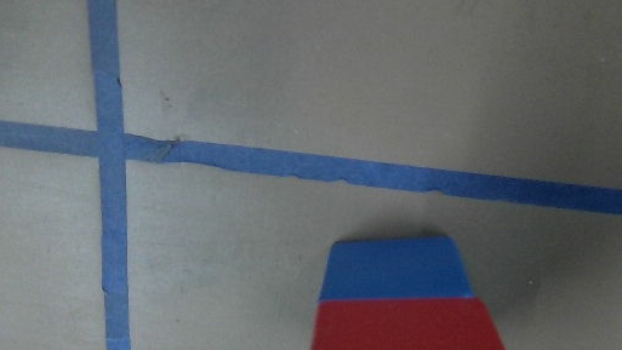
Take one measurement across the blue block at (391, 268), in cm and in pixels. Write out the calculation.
True size ≈ 4.6 cm
Endpoints: (327, 270), (463, 267)
Size in the image = √((463 − 327)² + (270 − 267)²) = 136 px
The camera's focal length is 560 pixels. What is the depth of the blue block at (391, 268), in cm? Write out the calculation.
Depth = focal length × true size / size in the image = 560 × 4.6 / 136 = 18.9 cm
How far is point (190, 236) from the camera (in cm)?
22.1
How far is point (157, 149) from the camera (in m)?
0.209
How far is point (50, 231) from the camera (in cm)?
22.2
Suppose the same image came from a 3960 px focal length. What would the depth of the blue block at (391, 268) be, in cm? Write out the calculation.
Depth = focal length × true size / size in the image = 3960 × 4.6 / 136 = 133.9 cm
